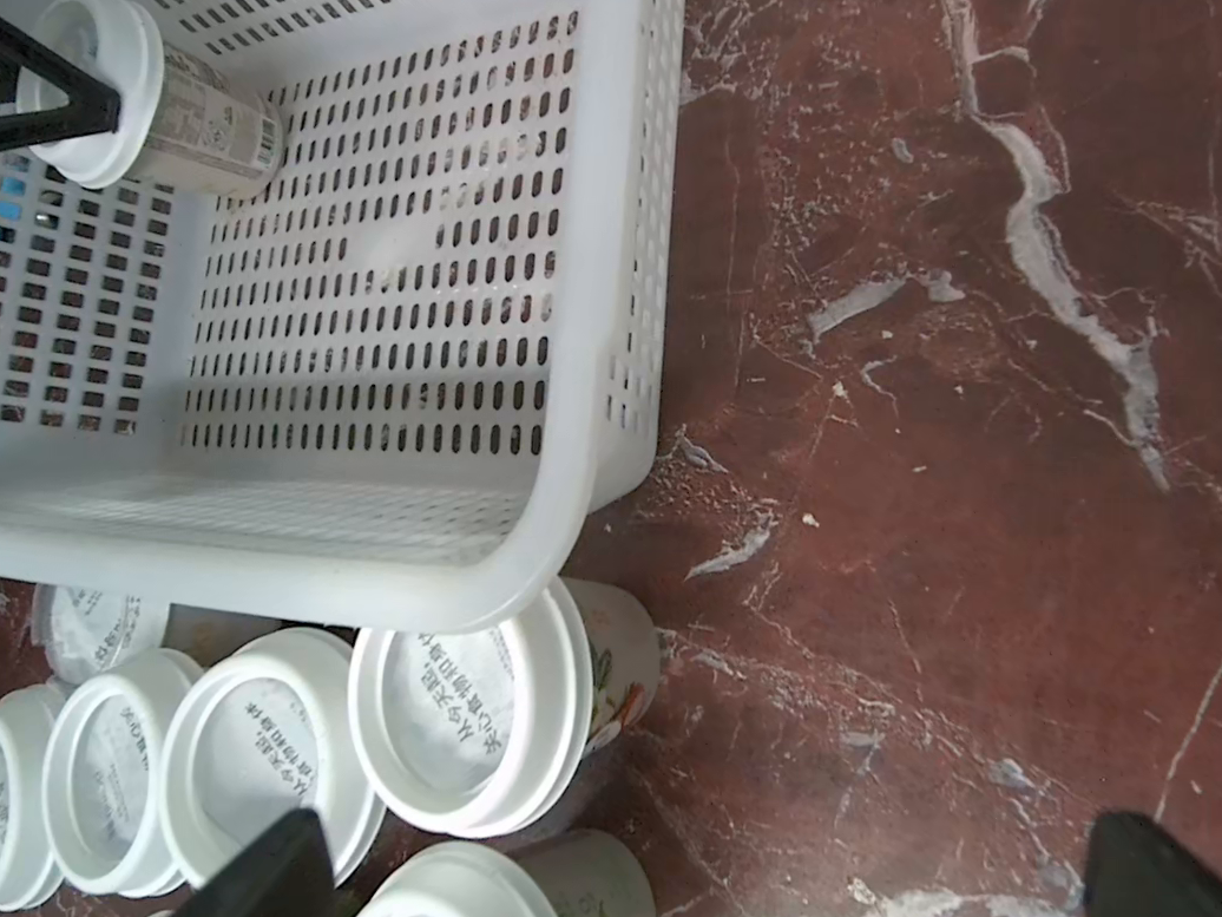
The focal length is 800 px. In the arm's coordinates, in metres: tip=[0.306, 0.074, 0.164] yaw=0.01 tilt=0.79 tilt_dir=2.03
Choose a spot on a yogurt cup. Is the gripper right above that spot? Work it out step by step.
Yogurt cup: pixel (483, 715)
Spot straight below the gripper: (921, 708)
Error right in the image ≈ -0.108 m
Error up in the image ≈ -0.001 m
Image right, in the arm's axes = (cos(yaw), sin(yaw)) = (cos(0.01), sin(0.01)) = (1.000, 0.010)
Image up, in the arm's axes = (-sin(yaw), cos(yaw)) = (-0.010, 1.000)
Move = error right × image right + error up × image up = -0.108 × (1.000, 0.010) + (-0.001) × (-0.010, 1.000) = (-0.108, -0.002) m
New position = tip + move = (0.306, 0.074) + (-0.108, -0.002) = (0.198, 0.072) m
Length of the move = √((-0.108)² + (-0.002)²) = 0.108 m
Lined up (within 0.02 m)? 0.108 ≥ 0.02, so no
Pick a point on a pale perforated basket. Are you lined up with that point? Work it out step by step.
Pale perforated basket: pixel (310, 400)
Spot straight below the gripper: (921, 708)
Error right in the image ≈ -0.256 m
Error up in the image ≈ 0.108 m
Image right, in the arm's axes = (cos(yaw), sin(yaw)) = (cos(0.01), sin(0.01)) = (1.000, 0.010)
Image up, in the arm's axes = (-sin(yaw), cos(yaw)) = (-0.010, 1.000)
Move = error right × image right + error up × image up = -0.256 × (1.000, 0.010) + 0.108 × (-0.010, 1.000) = (-0.257, 0.105) m
New position = tip + move = (0.306, 0.074) + (-0.257, 0.105) = (0.049, 0.179) m
Length of the move = √((-0.257)² + 0.105²) = 0.278 m
Lined up (within 0.02 m)? 0.278 ≥ 0.02, so no
